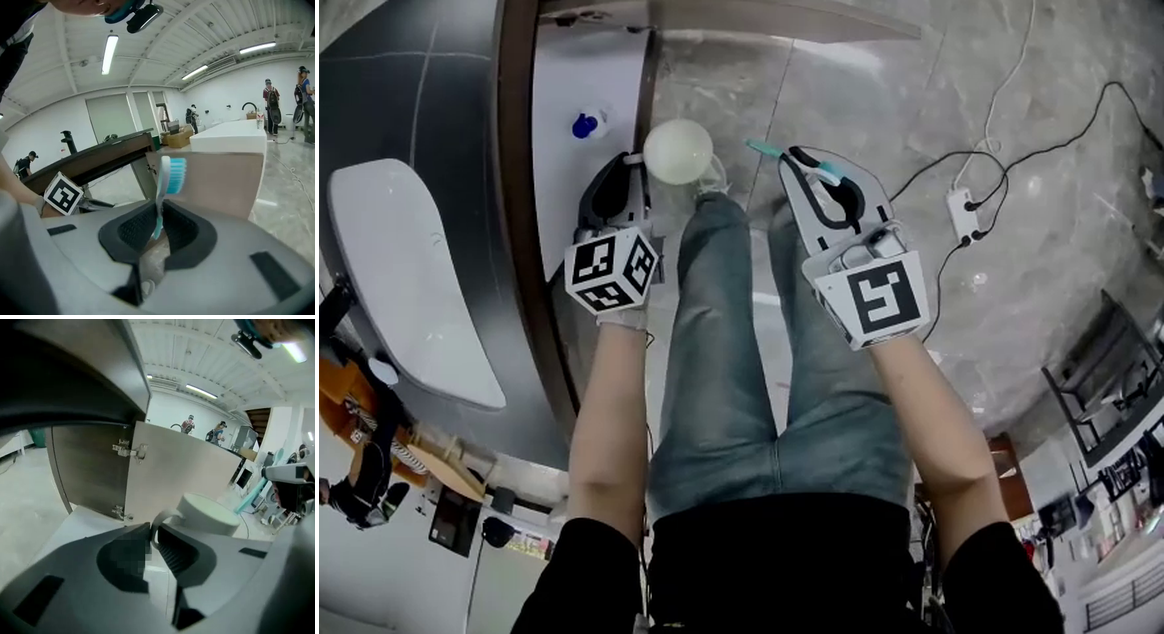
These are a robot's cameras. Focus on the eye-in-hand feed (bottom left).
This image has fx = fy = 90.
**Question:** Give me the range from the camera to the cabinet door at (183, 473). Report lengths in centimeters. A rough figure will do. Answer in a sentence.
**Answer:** The cabinet door at (183, 473) has a depth from the camera of 28 cm.

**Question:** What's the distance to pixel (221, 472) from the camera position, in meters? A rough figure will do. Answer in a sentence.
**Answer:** The range from the camera to pixel (221, 472) is 0.28 m.

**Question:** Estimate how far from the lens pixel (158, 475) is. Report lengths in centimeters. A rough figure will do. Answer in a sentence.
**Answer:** The distance between the lens and pixel (158, 475) is 28 cm.

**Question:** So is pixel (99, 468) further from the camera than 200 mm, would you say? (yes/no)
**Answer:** yes

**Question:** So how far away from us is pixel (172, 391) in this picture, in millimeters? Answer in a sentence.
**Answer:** The camera is separated from pixel (172, 391) by 3091 mm.

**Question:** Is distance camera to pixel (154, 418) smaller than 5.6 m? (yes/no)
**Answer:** yes

